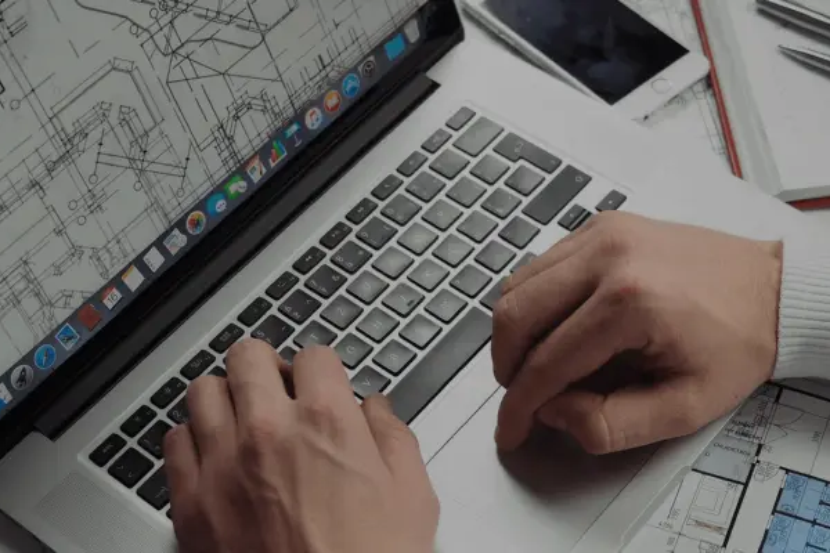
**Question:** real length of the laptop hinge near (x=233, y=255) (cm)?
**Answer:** Roughly 24 cm

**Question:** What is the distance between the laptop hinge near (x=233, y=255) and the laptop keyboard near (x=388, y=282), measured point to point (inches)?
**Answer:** Roughly 3 in

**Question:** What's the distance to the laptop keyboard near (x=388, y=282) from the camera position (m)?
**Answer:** Roughly 0.82 m

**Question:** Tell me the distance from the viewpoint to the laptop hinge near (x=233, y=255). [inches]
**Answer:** Roughly 33 in

